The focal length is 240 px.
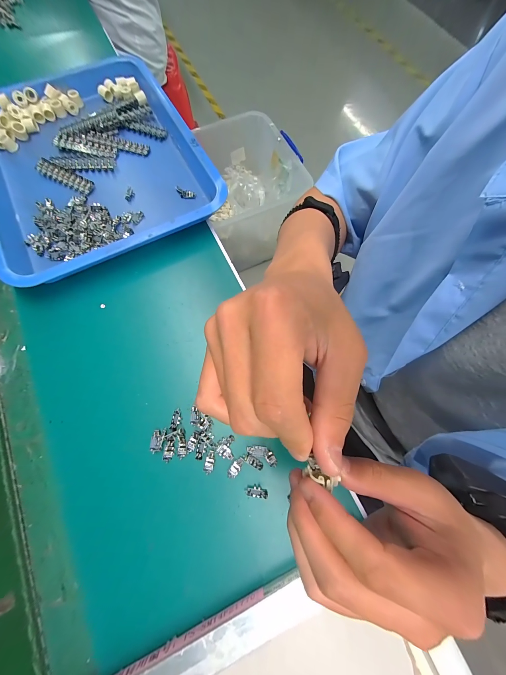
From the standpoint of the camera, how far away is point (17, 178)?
416 mm

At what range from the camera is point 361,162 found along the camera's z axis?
0.871 feet

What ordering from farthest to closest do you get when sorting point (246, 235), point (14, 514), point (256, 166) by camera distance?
1. point (256, 166)
2. point (246, 235)
3. point (14, 514)

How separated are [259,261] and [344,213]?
93.2cm

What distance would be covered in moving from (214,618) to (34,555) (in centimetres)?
20.6

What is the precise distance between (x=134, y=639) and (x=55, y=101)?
81.6 centimetres

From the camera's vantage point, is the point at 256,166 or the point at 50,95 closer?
the point at 50,95

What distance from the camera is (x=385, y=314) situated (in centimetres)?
29.4

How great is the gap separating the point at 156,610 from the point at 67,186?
0.595 m

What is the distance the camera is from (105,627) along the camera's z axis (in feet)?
0.810

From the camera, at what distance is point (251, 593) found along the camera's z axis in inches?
9.91

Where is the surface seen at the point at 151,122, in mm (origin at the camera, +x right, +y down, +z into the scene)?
(-193, -408, 461)

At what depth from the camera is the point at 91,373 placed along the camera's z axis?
1.105 ft

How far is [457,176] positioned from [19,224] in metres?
0.568

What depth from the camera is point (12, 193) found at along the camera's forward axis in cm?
40.2

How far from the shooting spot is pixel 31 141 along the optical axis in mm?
452

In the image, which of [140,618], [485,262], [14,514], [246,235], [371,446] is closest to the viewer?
[485,262]

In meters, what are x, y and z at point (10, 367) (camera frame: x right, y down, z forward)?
(-0.322, 0.040, 0.322)

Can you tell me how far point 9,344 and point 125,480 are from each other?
24.4 cm

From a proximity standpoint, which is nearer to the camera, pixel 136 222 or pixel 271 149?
pixel 136 222

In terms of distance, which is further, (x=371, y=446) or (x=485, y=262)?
(x=371, y=446)

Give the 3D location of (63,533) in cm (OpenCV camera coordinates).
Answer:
(-21.3, 21.9, 27.2)

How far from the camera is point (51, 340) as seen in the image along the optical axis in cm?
33.6
